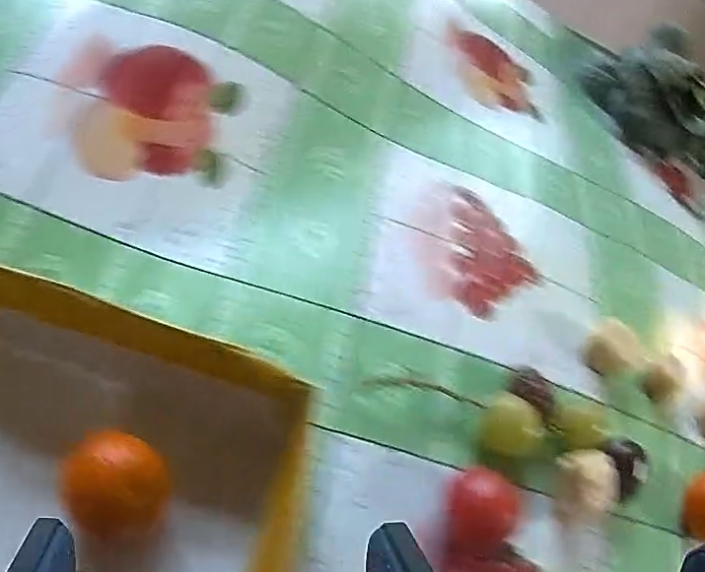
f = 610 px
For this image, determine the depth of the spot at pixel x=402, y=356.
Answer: ~0.271m
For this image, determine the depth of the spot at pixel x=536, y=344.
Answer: ~0.305m
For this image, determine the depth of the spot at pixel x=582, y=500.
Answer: ~0.231m
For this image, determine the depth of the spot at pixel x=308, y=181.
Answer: ~0.317m
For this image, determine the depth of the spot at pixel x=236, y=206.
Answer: ~0.290m
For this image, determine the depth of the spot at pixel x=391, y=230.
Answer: ~0.318m
